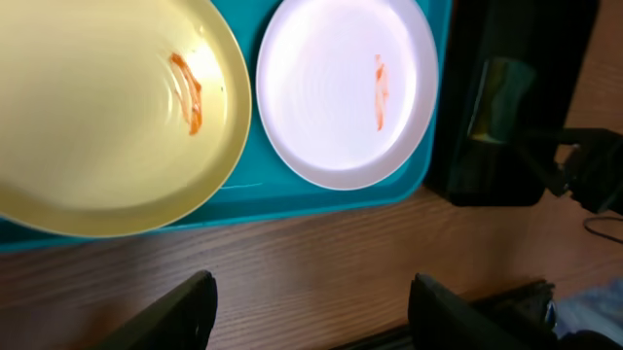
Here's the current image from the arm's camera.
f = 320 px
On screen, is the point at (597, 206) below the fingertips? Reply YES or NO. NO.
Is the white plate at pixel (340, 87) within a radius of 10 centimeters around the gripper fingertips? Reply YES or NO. NO.
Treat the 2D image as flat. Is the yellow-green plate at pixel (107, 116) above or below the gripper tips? Above.
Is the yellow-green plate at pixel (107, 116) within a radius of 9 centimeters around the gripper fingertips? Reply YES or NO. NO.
